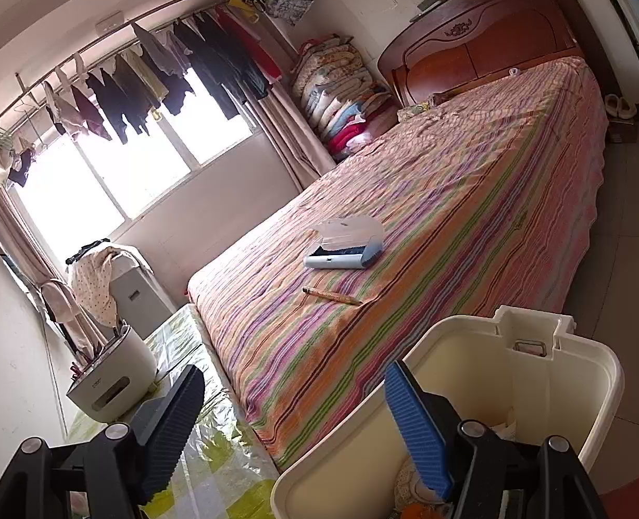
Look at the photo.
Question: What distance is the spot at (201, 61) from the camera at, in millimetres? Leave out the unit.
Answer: 2067

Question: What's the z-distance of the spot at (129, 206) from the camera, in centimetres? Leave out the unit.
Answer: 244.3

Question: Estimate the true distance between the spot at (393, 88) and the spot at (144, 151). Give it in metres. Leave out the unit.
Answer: 2.220

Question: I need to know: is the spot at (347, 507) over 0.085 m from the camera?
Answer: yes

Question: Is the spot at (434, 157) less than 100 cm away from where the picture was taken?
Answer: yes

